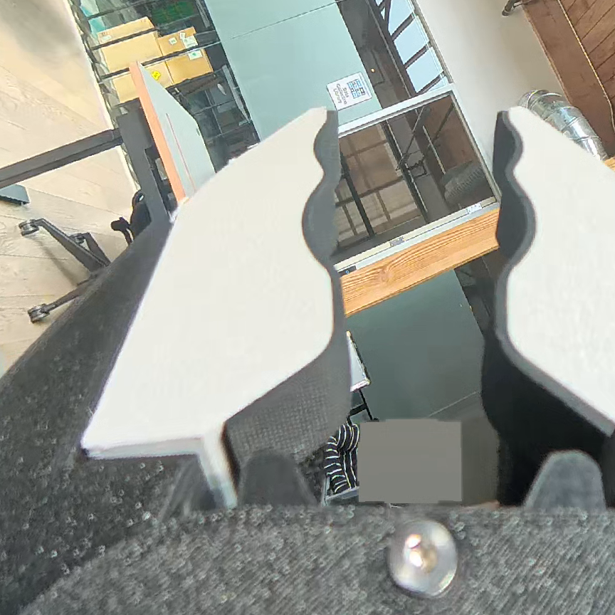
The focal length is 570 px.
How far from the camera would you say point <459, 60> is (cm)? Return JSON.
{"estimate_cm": 391}
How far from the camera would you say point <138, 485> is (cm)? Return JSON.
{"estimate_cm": 7}
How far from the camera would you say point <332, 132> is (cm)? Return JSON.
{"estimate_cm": 12}
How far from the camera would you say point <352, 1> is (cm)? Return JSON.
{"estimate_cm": 403}
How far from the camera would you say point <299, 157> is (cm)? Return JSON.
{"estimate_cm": 11}
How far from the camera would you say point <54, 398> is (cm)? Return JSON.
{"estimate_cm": 8}
